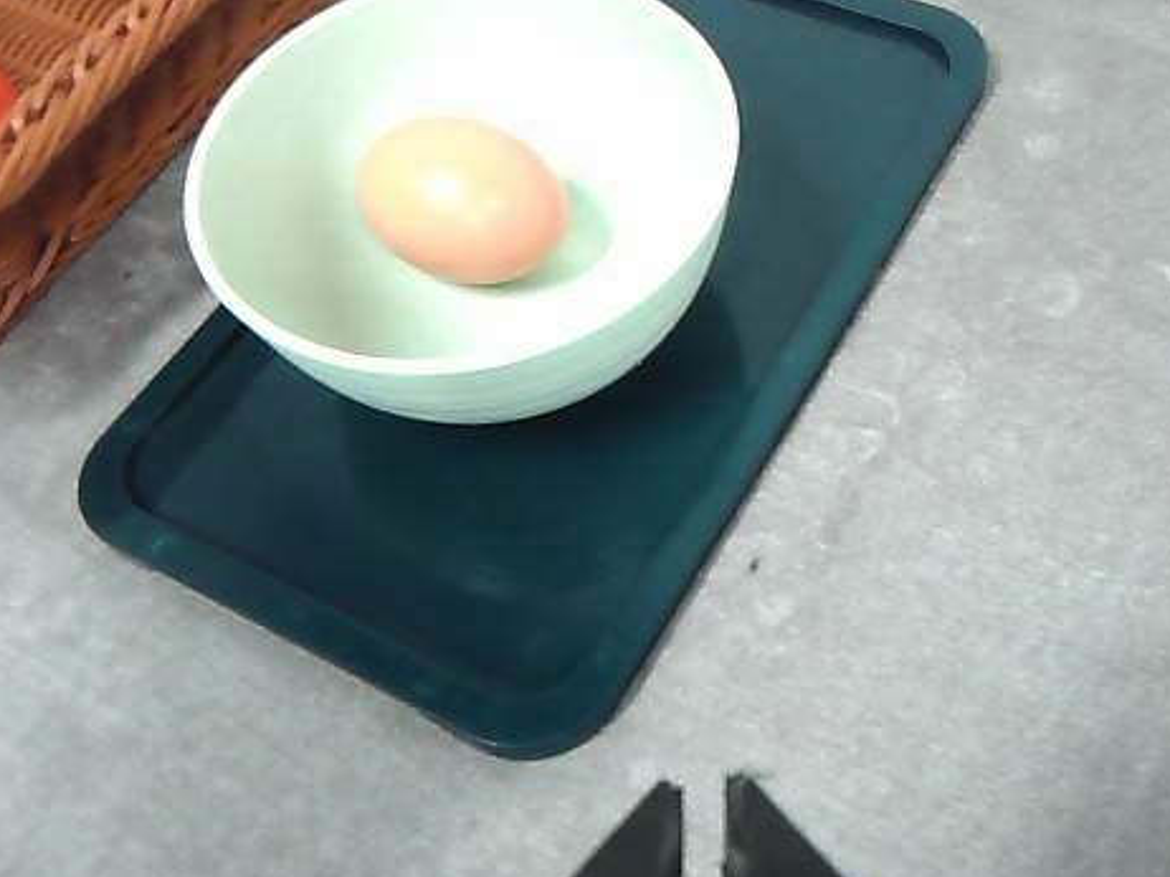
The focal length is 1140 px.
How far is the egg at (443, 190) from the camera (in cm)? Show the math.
Physical span ≈ 5.3 cm
Endpoints: (367, 152), (555, 246)
Span in pixels = √((555 - 367)² + (246 - 152)²) = 210 px
Depth = focal length × physical span / span in pixels = 1140 × 5.3 / 210 = 28.8 cm
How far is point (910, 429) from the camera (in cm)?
30.5
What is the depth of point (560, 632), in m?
0.280
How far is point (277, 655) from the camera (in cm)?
28.6
